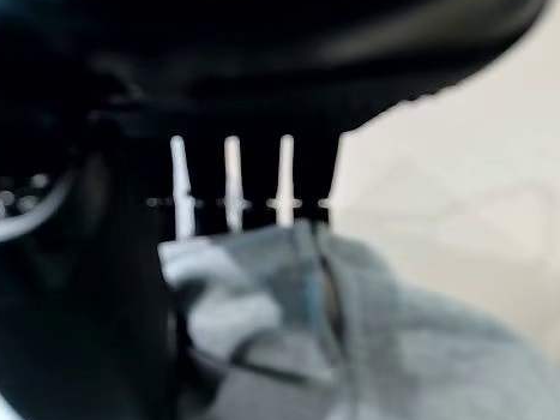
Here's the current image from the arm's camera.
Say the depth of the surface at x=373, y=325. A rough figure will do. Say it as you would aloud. Eleven centimetres.
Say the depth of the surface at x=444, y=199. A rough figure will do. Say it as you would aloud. Thirty-six centimetres.
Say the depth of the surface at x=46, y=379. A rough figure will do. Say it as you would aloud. Six centimetres.
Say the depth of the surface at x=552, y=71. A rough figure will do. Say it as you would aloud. Thirty-six centimetres.
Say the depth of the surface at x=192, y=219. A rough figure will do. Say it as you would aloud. Thirteen centimetres.
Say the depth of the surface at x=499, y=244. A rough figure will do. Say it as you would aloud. Thirty-one centimetres.
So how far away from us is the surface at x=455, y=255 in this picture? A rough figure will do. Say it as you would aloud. Thirty-three centimetres.
